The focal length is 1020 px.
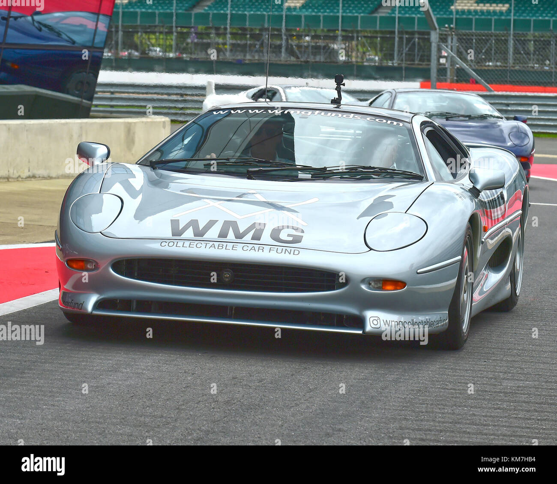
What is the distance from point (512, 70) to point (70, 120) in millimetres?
19728

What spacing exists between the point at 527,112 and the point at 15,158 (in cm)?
1720

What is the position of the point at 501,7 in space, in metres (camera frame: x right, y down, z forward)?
(9.18, -9.62, 41.88)

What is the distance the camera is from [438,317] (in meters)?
5.21

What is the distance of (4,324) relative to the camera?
5.83m

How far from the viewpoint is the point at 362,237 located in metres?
5.09

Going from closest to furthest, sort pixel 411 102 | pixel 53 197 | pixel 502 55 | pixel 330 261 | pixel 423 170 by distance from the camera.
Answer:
pixel 330 261 → pixel 423 170 → pixel 53 197 → pixel 411 102 → pixel 502 55

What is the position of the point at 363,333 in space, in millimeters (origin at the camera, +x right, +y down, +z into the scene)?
(421, 451, 5043)

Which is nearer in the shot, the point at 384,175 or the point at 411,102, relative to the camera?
the point at 384,175

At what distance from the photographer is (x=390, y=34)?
109ft

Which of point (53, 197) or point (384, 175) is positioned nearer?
point (384, 175)

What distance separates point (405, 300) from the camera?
507 centimetres

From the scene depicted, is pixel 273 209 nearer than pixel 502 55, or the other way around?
pixel 273 209

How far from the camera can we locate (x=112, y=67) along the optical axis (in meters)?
35.8

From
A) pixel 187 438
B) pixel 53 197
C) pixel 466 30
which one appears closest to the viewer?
pixel 187 438

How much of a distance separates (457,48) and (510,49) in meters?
1.73

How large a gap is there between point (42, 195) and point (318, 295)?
25.2 feet

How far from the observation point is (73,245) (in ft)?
17.3

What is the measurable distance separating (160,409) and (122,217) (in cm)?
141

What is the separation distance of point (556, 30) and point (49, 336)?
33.7m

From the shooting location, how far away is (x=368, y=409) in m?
4.32

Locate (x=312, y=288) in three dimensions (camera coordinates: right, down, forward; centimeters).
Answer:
(17, 23, 504)

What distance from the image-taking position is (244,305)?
5.06 metres
